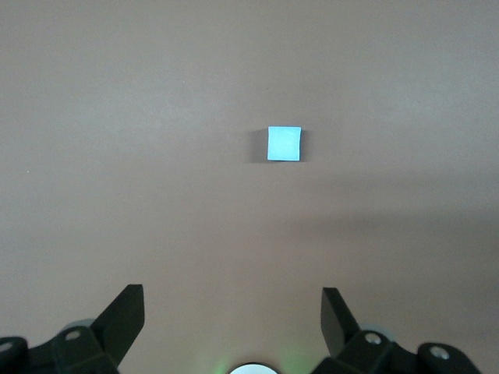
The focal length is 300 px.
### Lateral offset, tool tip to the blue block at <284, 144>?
Right 2.7in

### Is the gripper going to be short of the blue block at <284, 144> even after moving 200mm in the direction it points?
Yes

